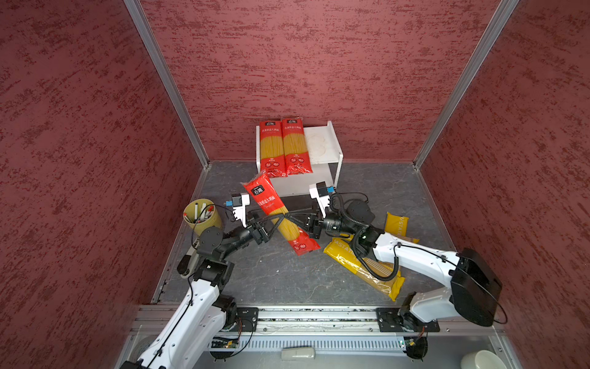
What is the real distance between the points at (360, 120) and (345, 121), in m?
0.071
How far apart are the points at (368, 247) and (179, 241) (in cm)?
82.7
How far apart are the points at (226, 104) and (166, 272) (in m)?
0.755
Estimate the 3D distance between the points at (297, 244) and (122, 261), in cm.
55.3
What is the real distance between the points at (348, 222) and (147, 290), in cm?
78.8
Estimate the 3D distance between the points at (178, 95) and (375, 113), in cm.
87.6
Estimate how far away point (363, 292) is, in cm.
81.5
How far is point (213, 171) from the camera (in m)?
1.201
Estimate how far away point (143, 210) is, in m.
0.783
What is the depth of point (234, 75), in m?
0.892
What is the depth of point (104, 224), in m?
0.633
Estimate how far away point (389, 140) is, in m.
1.157
